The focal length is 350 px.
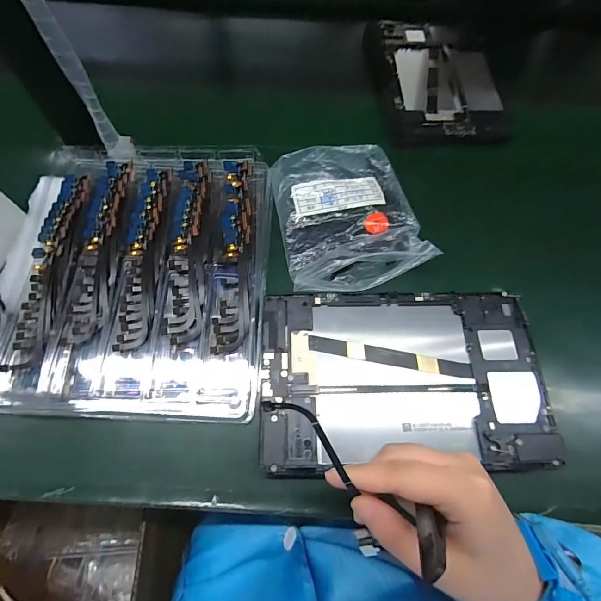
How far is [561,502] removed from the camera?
0.282m

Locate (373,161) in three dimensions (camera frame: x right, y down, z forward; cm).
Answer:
(8.5, -16.3, 40.7)

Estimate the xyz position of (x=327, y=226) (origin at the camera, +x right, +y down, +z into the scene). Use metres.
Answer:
(0.028, -0.078, 0.365)

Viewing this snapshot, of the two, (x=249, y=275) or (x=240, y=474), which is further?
(x=249, y=275)

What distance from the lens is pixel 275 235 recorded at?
37.3cm

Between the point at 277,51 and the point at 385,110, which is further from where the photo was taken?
the point at 277,51

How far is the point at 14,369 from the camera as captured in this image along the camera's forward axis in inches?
11.46

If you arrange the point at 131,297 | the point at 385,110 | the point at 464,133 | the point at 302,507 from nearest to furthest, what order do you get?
the point at 302,507 → the point at 131,297 → the point at 464,133 → the point at 385,110

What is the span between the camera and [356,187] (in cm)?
37.6

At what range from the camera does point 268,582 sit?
319mm

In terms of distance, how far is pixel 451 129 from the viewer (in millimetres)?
424

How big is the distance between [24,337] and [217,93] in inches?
35.80

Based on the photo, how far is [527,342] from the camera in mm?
308

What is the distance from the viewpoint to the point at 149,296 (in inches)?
12.32

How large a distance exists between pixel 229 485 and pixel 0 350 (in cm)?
22.1

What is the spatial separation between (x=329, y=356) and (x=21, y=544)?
0.785m

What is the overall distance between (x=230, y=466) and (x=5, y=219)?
12.55 inches

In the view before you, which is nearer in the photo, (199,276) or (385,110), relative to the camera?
(199,276)

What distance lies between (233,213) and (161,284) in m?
0.100

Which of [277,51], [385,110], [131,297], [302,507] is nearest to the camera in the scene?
[302,507]

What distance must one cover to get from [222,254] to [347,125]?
77.4 centimetres

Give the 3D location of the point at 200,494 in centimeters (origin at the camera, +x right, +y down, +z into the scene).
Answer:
(-8.0, 15.6, 28.1)

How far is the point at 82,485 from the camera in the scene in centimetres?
28.8
